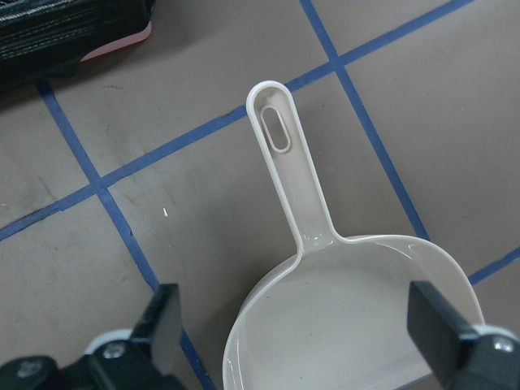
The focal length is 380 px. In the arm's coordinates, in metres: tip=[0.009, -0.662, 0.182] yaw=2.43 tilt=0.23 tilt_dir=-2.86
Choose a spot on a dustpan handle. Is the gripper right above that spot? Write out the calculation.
Dustpan handle: at (302, 215)
Where the gripper would land: (258, 234)
Offset right in the picture ≈ 0.039 m
Offset up in the picture ≈ 0.016 m
Picture right, in the arm's axes = (cos(yaw), sin(yaw)) = (cos(2.43), sin(2.43)) = (-0.757, 0.653)
Picture up, in the arm's axes = (-sin(yaw), cos(yaw)) = (-0.653, -0.757)
Move = offset right * picture right + offset up * picture up = 0.039 * (-0.757, 0.653) + 0.016 * (-0.653, -0.757) = (-0.040, 0.013) m
Target = tip + move = (0.009, -0.662) + (-0.040, 0.013) = (-0.031, -0.649) m
Length of the move = sqrt((-0.040)^2 + 0.013^2) = 0.042 m
Lined up (within 0.02 m)? 0.042 >= 0.02, so no
